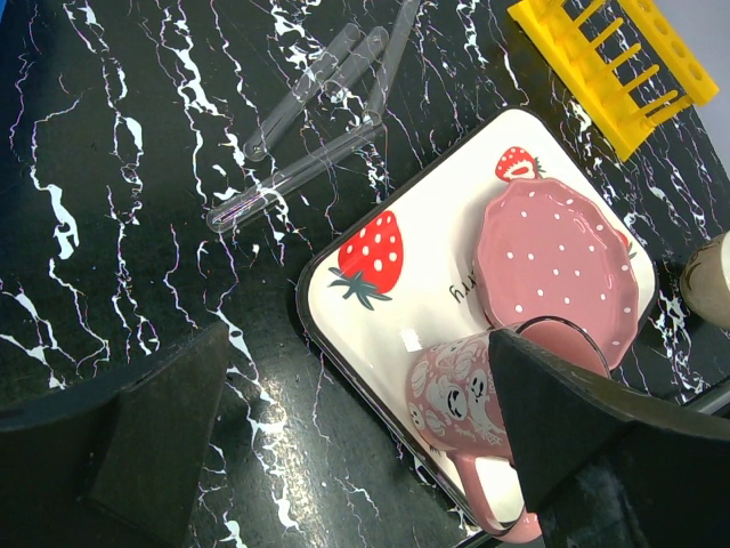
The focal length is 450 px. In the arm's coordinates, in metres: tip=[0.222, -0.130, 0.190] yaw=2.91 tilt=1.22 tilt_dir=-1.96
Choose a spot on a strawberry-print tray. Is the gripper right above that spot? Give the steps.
Strawberry-print tray: at (389, 293)
Going straight down, the gripper lands at: (261, 381)
Offset right in the picture ≈ 0.098 m
Offset up in the picture ≈ 0.074 m
Picture right, in the arm's axes = (cos(yaw), sin(yaw)) = (cos(2.91), sin(2.91)) = (-0.973, 0.230)
Picture up, in the arm's axes = (-sin(yaw), cos(yaw)) = (-0.230, -0.973)
Move = offset right × picture right + offset up × picture up = 0.098 × (-0.973, 0.230) + 0.074 × (-0.230, -0.973) = (-0.112, -0.049) m
Target = tip + move = (0.222, -0.130) + (-0.112, -0.049) = (0.110, -0.179) m
Distance to move = √((-0.112)² + (-0.049)²) = 0.122 m
Lined up (within 0.02 m)? 0.122 ≥ 0.02, so no
